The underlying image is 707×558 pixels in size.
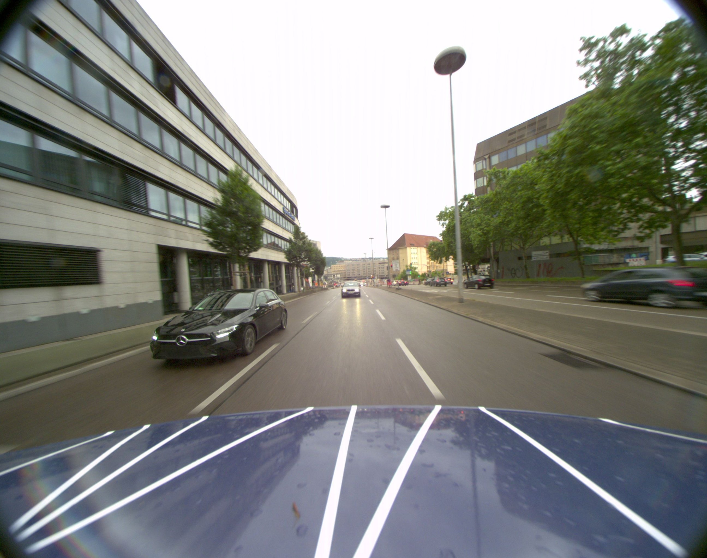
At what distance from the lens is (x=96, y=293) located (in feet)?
32.9

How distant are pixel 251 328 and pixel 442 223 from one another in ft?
159

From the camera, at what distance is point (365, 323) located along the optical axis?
908 cm

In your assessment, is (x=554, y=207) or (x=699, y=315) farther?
(x=554, y=207)

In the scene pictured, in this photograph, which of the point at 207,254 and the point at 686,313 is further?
the point at 207,254

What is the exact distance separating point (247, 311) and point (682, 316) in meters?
13.0

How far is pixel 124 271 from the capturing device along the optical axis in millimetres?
11305

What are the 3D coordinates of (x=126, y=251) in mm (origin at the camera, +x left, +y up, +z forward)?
(10526, 1406, 11453)

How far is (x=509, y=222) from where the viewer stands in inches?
1139

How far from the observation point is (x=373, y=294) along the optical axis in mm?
24196

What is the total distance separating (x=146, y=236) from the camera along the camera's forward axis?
12627mm

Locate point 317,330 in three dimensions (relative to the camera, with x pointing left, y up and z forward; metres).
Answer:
(1.25, -1.63, 8.28)

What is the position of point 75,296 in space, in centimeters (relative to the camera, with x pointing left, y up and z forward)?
(1044, -54, 927)

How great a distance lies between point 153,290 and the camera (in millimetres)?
12833

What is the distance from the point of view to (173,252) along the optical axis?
16234 mm

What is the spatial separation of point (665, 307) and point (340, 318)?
1253cm

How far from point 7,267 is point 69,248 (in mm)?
2010

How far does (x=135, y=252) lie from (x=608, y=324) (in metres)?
18.0

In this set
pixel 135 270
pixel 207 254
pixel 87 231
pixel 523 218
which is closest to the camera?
pixel 87 231

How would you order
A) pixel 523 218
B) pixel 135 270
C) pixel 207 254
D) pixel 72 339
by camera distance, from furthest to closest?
pixel 523 218 → pixel 207 254 → pixel 135 270 → pixel 72 339

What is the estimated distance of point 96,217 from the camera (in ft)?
33.6

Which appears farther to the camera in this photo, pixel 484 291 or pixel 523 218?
pixel 523 218

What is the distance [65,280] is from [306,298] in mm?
15306
